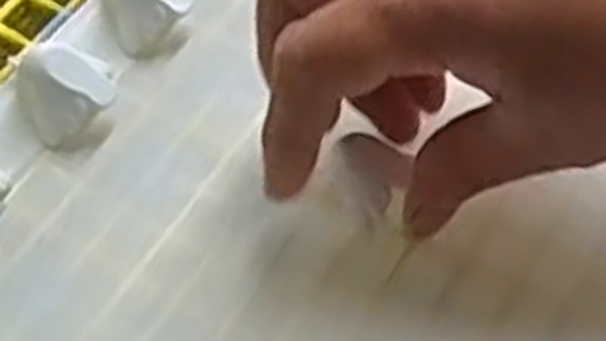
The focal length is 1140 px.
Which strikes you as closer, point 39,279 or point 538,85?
point 538,85

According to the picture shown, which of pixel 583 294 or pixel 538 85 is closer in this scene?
pixel 538 85

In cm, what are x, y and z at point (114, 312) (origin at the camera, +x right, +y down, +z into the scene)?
(-5.1, 3.9, 32.4)

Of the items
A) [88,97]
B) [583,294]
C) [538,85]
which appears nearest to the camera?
[538,85]

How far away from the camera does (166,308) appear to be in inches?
12.71

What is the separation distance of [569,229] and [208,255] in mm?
104

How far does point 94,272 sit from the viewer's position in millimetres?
331

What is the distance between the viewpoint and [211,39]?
1.238ft

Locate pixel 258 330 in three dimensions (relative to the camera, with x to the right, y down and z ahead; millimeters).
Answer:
(-12, 43, 316)

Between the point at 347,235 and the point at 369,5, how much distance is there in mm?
87

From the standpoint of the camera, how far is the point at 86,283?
330 mm

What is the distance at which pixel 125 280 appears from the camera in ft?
1.08

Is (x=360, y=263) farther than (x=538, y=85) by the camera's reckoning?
Yes

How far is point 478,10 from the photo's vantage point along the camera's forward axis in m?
0.25

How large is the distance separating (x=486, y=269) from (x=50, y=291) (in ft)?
0.40

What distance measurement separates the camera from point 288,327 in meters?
0.32

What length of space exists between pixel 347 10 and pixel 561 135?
5.9cm

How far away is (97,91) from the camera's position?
34.7cm

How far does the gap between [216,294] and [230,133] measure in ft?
0.18

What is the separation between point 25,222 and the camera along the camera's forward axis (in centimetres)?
34.2

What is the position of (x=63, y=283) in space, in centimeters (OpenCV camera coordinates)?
(-6.6, 3.1, 33.0)

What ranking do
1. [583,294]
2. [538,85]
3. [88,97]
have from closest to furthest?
[538,85] < [583,294] < [88,97]
